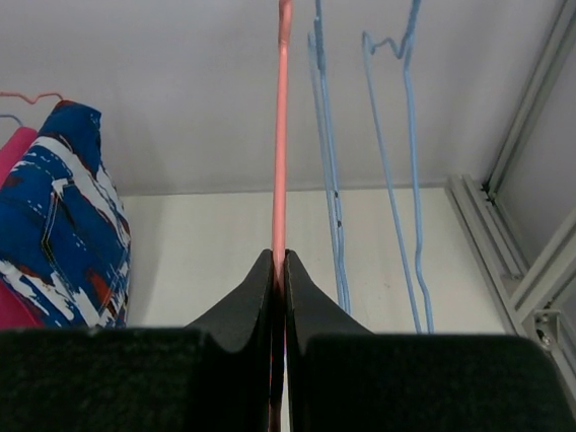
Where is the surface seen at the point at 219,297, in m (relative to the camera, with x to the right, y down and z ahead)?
(-0.110, 0.130, 0.635)

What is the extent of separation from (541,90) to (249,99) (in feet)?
1.600

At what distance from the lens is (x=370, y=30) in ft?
1.961

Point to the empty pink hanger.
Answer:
(282,117)

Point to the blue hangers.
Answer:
(328,128)

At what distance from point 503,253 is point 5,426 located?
707 mm

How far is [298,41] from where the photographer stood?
23.86 inches

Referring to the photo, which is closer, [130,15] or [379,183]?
[130,15]

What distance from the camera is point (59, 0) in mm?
551

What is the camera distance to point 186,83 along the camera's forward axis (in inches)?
25.57

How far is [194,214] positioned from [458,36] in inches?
21.54

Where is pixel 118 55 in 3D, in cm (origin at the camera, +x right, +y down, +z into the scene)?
(-26.6, -25.2, 61.0)

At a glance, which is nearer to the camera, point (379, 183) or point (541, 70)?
point (541, 70)

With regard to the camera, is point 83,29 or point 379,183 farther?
point 379,183

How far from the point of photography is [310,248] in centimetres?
69.8

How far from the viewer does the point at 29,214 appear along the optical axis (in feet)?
1.255

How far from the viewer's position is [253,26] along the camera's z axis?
1.922 feet

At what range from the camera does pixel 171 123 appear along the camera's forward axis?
70.3 cm

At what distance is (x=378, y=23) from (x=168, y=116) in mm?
378
